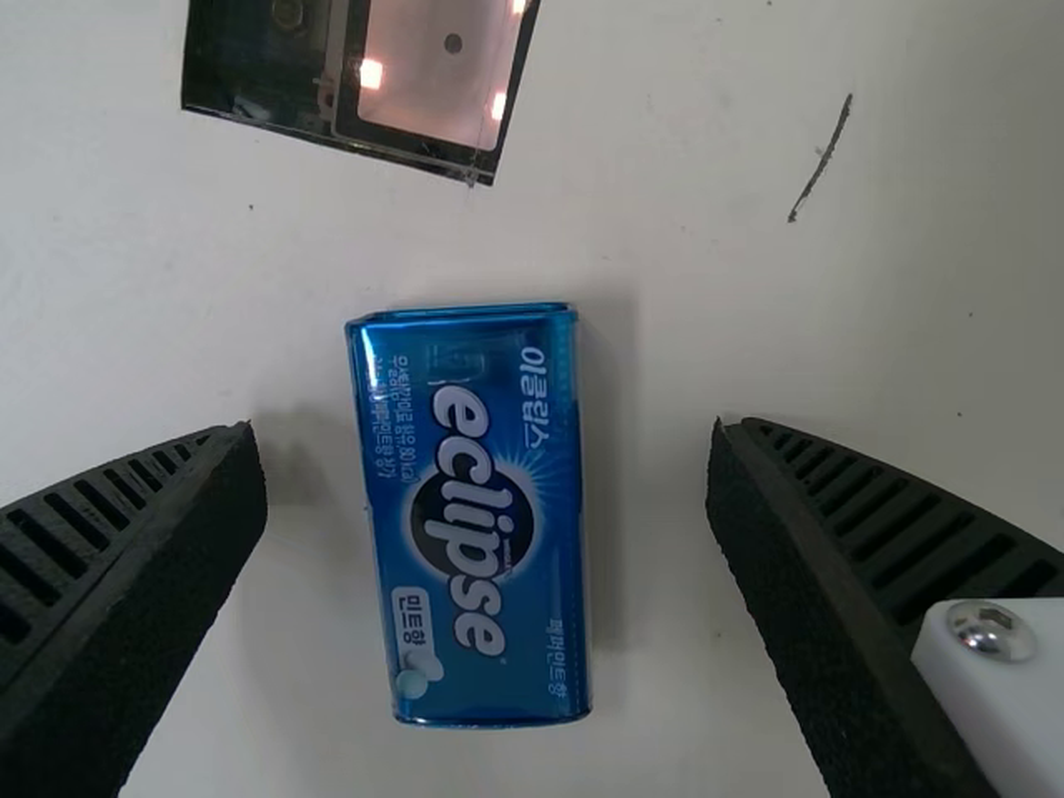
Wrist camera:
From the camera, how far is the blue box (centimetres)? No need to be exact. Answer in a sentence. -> The distance from the camera to the blue box is 11 centimeters.
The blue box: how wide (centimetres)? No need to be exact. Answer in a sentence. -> The blue box is roughly 4 centimeters across.
